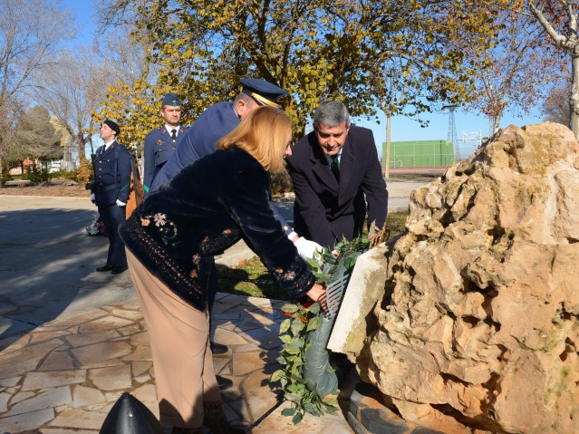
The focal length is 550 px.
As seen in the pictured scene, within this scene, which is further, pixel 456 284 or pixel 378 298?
pixel 378 298

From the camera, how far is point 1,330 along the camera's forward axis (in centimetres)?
504

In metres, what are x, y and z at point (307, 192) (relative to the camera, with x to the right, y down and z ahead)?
(0.14, -0.19, 4.28)

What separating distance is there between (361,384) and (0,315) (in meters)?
3.95

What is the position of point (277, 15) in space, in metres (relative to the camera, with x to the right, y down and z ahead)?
(-0.24, -4.11, 11.34)

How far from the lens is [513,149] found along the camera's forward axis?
2.67 m

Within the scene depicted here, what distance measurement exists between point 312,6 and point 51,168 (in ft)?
152

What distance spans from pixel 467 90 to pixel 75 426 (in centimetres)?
1116

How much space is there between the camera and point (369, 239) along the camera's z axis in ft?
11.7

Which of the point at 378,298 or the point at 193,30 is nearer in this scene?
the point at 378,298

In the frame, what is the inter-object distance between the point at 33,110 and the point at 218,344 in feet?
161

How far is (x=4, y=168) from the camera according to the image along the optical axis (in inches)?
1708

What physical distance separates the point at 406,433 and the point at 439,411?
0.22 m

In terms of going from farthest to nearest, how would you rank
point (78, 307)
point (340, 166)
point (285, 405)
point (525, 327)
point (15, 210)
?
point (15, 210) > point (78, 307) > point (340, 166) > point (285, 405) > point (525, 327)

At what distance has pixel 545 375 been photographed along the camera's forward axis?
93.3 inches

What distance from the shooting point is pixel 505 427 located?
245 centimetres

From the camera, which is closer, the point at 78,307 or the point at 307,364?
the point at 307,364

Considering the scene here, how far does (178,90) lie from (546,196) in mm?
10480

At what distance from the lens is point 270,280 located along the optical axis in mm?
6986

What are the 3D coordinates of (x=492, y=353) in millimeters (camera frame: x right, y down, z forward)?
(910, 613, 2469)

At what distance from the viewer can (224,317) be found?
535 centimetres

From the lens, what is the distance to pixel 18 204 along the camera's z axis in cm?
1886

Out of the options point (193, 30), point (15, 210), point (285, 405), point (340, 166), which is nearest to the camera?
point (285, 405)
